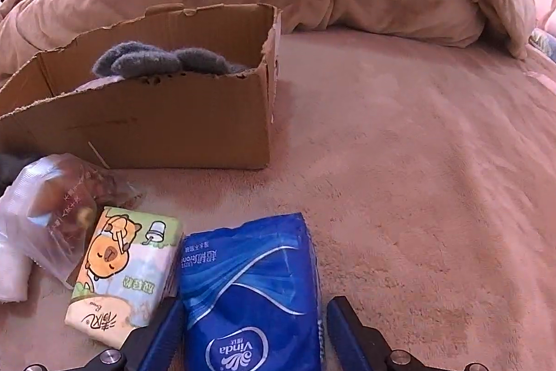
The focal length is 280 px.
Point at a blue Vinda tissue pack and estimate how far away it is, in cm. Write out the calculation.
Pixel: (250, 307)
Edges: (185, 316), (321, 306)
Span in pixels = √((321 - 185)² + (316 - 306)²) = 136 px
Real span ≈ 5.2 cm
Distance = focal length · real span / span in pixels = 280 · 5.2 / 136 = 10.7 cm
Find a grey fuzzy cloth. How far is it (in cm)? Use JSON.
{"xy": [163, 58], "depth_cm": 9.9}
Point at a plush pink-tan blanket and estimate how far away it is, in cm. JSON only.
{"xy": [443, 200], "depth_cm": 13.7}
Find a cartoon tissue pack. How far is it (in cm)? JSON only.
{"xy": [120, 274], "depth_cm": 10.9}
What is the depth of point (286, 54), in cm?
25.6
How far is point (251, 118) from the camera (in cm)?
13.0
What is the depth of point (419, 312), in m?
0.11
